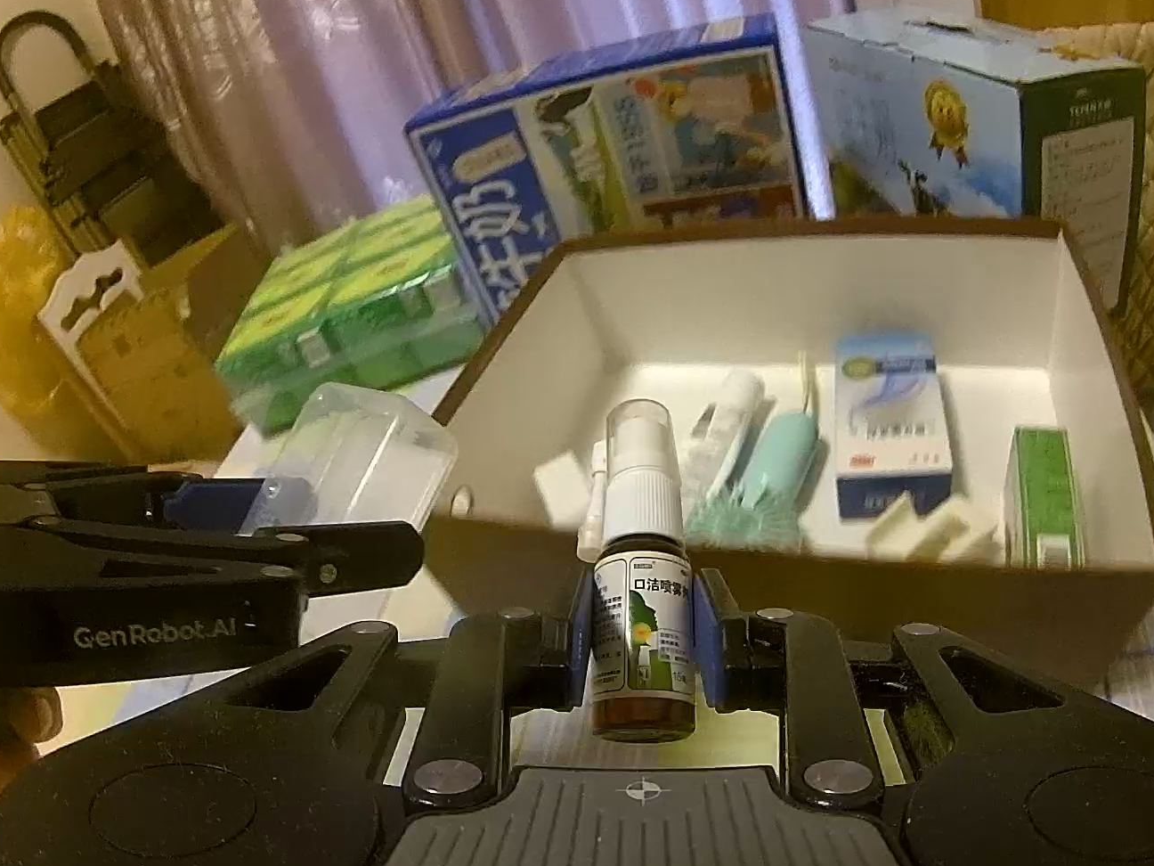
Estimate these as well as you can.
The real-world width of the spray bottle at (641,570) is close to 20 mm.
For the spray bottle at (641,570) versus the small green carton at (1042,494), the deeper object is the small green carton.
